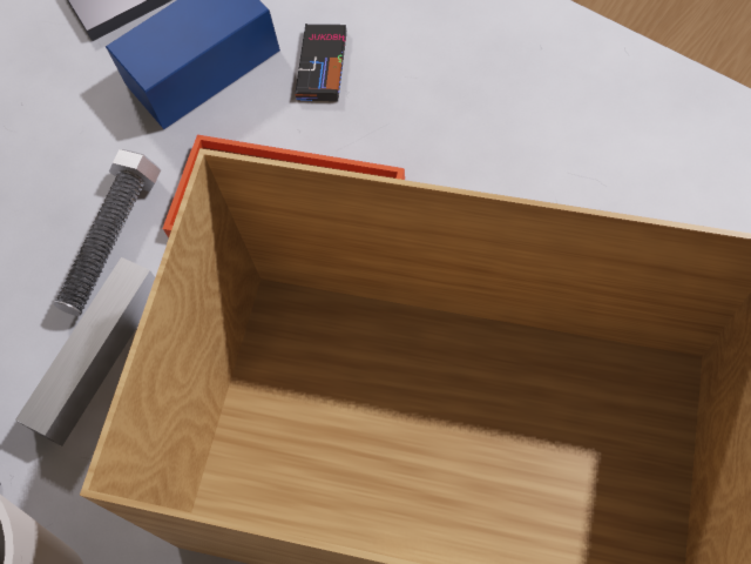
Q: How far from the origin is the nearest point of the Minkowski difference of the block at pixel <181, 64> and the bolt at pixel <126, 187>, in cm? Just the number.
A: 3.0
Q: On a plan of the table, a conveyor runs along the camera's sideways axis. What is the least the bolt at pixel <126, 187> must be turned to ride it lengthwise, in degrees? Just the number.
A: 72
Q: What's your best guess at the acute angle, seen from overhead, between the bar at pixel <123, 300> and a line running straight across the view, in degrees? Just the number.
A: 64
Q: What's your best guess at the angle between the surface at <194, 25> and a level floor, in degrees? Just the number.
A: 0
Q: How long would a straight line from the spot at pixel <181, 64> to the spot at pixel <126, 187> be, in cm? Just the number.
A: 7.5
